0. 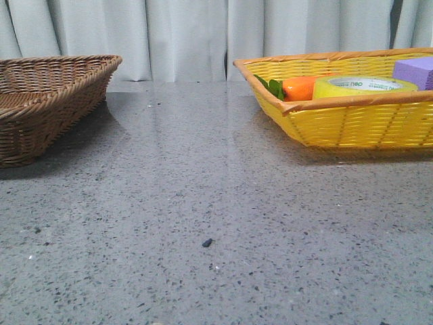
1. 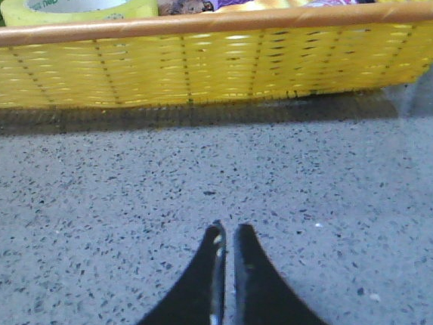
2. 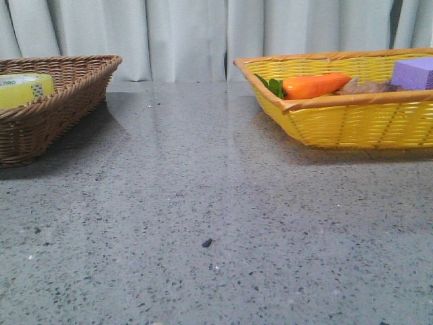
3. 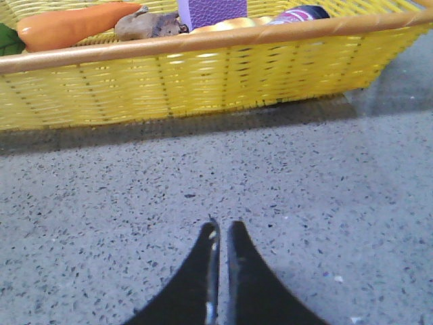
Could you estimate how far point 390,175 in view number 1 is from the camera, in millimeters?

197 mm.

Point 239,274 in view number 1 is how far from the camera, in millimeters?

86 mm.

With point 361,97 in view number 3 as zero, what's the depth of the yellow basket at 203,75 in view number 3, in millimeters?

-58 mm.

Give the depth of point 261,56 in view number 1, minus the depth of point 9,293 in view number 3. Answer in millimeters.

56 mm.

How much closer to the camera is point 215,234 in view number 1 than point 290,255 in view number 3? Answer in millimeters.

52 mm.

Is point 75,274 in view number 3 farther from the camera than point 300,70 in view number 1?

No.

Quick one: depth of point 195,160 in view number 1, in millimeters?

213 mm.

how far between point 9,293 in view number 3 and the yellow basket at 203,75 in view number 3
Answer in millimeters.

153 mm.

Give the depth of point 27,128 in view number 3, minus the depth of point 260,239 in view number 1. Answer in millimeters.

76 mm.

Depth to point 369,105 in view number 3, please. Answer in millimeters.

259 mm.

